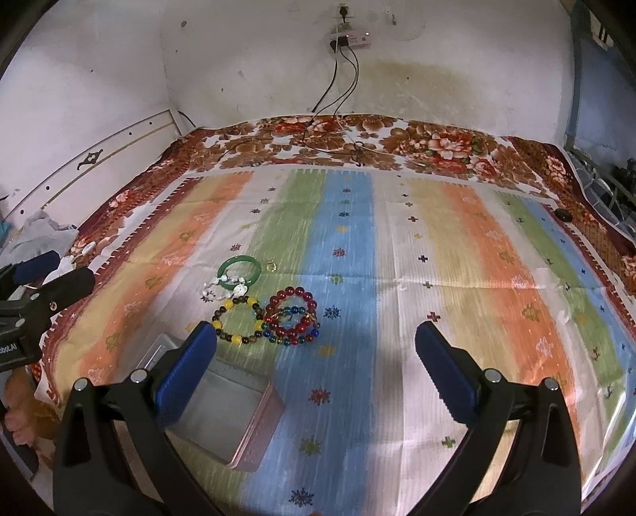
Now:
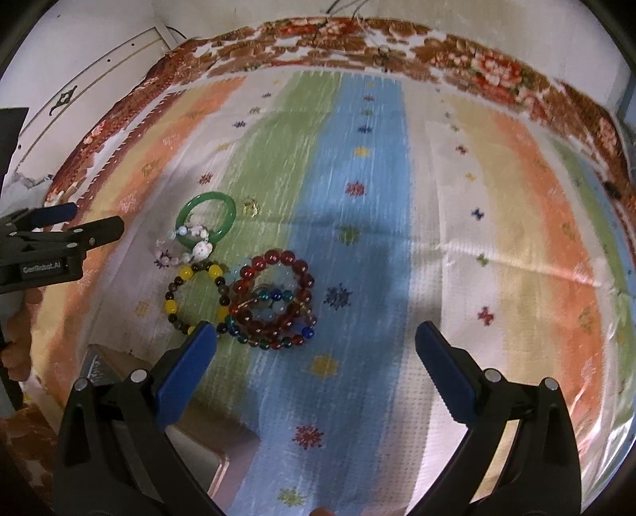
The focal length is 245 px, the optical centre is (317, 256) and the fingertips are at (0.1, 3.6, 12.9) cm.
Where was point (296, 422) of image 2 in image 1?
[311, 387]
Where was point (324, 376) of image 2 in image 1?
[327, 356]
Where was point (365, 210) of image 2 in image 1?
[346, 264]
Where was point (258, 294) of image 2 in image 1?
[283, 309]
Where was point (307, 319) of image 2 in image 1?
[314, 324]
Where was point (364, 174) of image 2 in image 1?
[344, 243]
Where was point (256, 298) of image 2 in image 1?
[283, 311]
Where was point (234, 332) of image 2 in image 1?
[267, 335]
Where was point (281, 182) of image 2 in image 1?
[290, 249]
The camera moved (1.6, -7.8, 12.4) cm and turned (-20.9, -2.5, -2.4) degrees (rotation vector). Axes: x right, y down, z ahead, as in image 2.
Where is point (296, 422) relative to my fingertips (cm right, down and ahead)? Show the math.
Match in image 1: (311, 387)
Lens distortion: too large to triangulate
Depth ≈ 15.4 cm
Right of the camera ≈ -1.6 cm
Down from the camera ≈ 12.6 cm
Offset = (right, down, depth) − fingertips = (-1.6, 12.6, 15.4) − (0.1, 3.6, 12.9) = (-1.7, 9.0, 2.5) cm
Between the fingers? no
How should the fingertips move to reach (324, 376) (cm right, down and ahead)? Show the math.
Match in image 1: (327, 356)
Lens distortion: small
With the camera's turn undone = (327, 356) rotated by (20.9, 2.5, 2.4) degrees = (335, 262)
Parallax in y = 262 − 376 = -114 px
Pixels from centre = 262 − 256 = 6 px
Depth = (focal length × move down − pixels from centre × move ahead) / parallax = (245 × (-7.8) − 6 × 12.4) / (-114) = (-1911 − 74.4) / (-114) = -1985.4 / (-114) = 17.4 cm
Right of the camera ≈ 0.5 cm
Down from the camera ≈ 9.3 cm
Offset = (right, down, depth) − fingertips = (0.5, 9.3, 17.4) − (0.1, 3.6, 12.9) = (0.4, 5.7, 4.5) cm
Between the fingers? no
